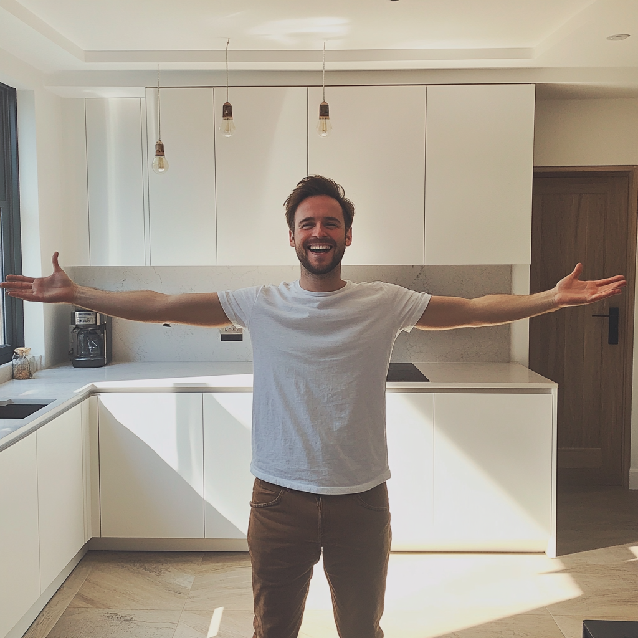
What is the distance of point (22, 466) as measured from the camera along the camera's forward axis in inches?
103

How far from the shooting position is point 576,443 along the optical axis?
4.57m

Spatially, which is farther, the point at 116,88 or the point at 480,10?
the point at 116,88

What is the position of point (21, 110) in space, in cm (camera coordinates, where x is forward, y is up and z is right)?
(362, 112, -161)

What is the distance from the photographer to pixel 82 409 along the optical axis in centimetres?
332

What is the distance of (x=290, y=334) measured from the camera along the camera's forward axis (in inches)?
70.8

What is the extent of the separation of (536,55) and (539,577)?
2600mm

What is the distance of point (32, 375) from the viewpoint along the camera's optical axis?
3.67 m

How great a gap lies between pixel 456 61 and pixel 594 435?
2.65 meters

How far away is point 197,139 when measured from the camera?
145 inches

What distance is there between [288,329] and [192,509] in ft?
6.58

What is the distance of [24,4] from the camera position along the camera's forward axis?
9.29ft

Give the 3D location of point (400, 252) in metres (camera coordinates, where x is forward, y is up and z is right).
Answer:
(3.70, 0.37, 0.45)

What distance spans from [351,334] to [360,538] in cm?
53

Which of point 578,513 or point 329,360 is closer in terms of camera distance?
point 329,360

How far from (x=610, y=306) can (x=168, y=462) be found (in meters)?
3.06

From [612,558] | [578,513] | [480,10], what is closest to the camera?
[480,10]

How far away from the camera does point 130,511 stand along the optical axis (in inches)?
137

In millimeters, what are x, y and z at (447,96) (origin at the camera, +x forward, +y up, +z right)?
(3621, 1198, 694)

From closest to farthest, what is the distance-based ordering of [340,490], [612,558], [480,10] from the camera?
1. [340,490]
2. [480,10]
3. [612,558]

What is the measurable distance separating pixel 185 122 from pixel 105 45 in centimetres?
55

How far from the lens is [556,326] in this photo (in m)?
4.53
